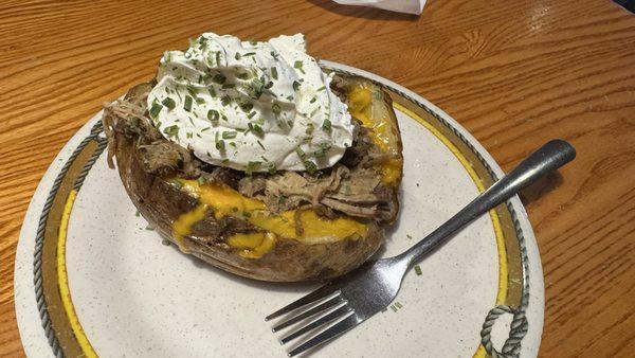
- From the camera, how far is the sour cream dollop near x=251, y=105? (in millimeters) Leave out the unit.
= 304
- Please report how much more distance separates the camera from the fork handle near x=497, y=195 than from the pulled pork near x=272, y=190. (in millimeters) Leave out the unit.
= 56
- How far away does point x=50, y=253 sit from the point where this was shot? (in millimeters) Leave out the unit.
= 313
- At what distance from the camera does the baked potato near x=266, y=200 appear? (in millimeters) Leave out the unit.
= 303
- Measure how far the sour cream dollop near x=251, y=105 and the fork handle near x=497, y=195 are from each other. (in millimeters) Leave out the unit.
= 137
